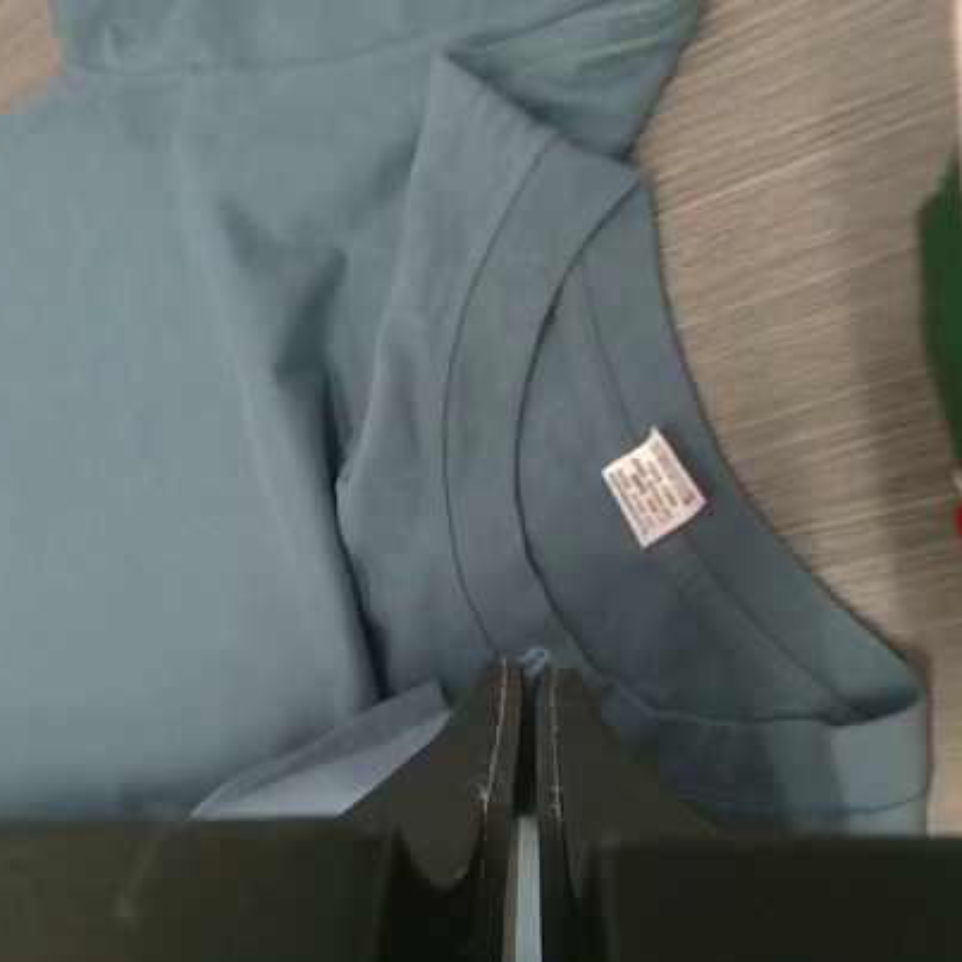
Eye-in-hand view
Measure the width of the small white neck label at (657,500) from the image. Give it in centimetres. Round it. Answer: 2 centimetres.
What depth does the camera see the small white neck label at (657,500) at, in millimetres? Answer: 271 millimetres.
